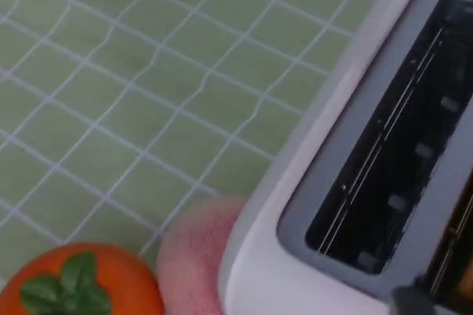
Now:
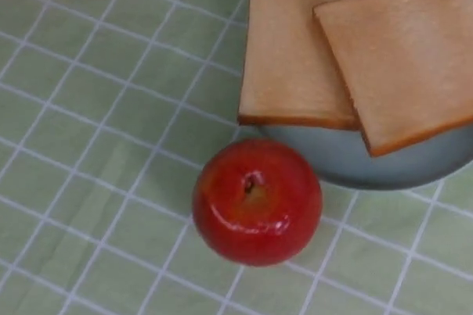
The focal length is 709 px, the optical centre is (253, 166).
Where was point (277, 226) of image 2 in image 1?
out of view
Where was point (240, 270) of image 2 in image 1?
out of view
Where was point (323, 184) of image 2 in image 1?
out of view
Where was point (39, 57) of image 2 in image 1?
out of view
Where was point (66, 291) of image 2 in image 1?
out of view
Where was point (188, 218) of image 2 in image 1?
out of view
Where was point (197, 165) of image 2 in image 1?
out of view
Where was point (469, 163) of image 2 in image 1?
out of view
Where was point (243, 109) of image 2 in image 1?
out of view
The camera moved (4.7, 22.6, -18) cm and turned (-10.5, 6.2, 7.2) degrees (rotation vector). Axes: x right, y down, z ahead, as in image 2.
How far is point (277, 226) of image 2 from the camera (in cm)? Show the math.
In image 1: out of view, so can't triangulate
Depth: about 41.2 cm
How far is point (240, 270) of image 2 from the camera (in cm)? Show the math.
In image 1: out of view, so can't triangulate
Depth: about 47.0 cm
